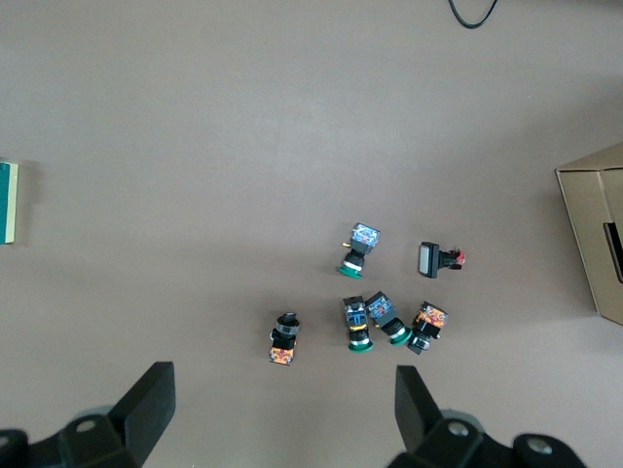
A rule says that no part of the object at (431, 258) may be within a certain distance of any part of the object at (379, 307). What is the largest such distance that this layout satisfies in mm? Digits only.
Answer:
62
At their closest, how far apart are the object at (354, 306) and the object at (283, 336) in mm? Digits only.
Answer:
71
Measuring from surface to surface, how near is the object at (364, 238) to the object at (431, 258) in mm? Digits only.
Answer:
68
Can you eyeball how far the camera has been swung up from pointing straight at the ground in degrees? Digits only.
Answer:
7
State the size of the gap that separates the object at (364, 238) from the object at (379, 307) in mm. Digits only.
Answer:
39
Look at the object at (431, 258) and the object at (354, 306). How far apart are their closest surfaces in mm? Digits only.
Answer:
95
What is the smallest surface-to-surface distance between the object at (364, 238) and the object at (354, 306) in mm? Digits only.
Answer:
34
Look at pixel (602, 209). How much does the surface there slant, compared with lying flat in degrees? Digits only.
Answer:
86
